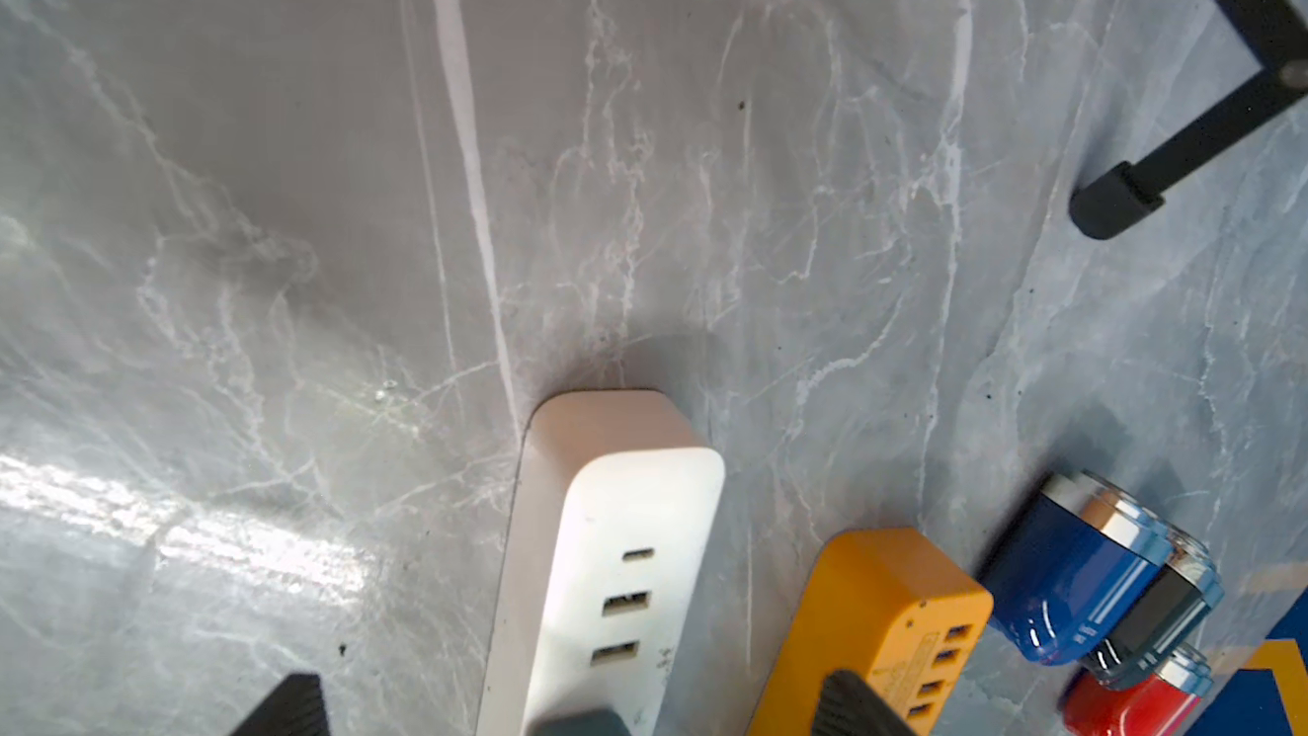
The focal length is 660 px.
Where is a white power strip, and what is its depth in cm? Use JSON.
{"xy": [619, 476], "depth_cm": 13.8}
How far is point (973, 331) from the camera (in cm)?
21.0
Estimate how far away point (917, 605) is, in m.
0.197
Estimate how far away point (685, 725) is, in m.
0.226
